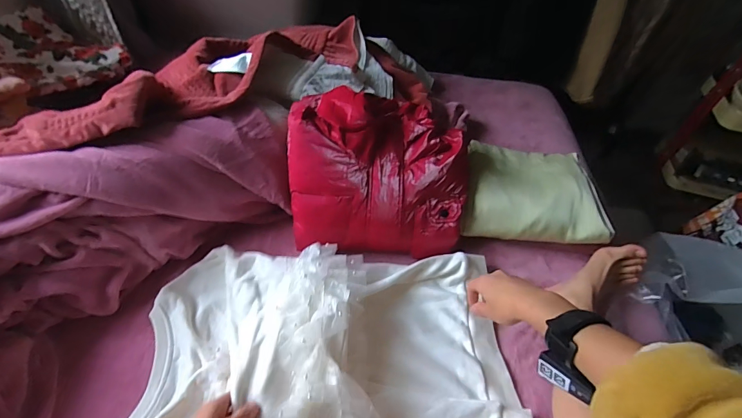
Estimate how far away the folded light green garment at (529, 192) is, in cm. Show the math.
Opposite edges: (463, 219), (614, 232)
Actual span: about 31.8 cm
Apparent span = sqrt((614 - 463)^2 + (232 - 219)^2) = 152 px
Focal length: about 380 px
Depth = focal length * actual span / apparent span = 380 * 31.8 / 152 = 79.5 cm
